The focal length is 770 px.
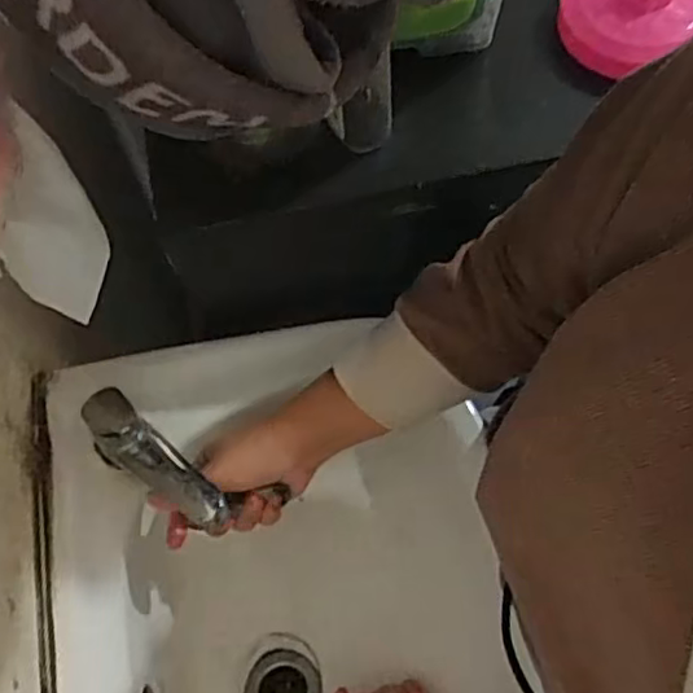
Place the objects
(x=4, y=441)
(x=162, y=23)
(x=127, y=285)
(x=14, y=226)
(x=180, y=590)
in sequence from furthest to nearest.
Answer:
(x=180, y=590) → (x=127, y=285) → (x=4, y=441) → (x=14, y=226) → (x=162, y=23)

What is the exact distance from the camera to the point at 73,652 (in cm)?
54.2

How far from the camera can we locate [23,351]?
592mm

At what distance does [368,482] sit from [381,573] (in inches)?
3.29

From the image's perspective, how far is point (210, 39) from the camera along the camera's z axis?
30.4cm

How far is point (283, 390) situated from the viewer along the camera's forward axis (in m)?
0.630

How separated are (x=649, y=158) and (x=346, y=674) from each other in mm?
529

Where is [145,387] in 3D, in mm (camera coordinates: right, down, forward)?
(-161, 33, 613)

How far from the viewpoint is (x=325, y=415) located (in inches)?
22.21

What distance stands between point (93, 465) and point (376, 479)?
23.9 centimetres

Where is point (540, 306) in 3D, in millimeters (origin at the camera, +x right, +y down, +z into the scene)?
(111, -23, 440)

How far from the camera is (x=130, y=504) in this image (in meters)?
0.579

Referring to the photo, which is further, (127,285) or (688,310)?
(127,285)

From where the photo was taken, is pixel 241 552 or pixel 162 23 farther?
pixel 241 552

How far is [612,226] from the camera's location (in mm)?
339

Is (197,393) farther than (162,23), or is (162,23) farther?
(197,393)

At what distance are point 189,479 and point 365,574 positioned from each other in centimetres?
21.4

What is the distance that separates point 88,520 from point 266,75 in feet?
1.247

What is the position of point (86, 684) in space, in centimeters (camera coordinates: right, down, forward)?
(-18.2, 23.6, 54.0)

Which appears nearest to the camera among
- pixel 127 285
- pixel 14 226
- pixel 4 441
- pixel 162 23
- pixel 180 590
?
pixel 162 23

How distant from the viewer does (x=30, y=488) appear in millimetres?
548

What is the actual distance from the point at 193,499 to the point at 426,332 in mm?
209

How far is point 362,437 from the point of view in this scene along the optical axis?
1.883 feet
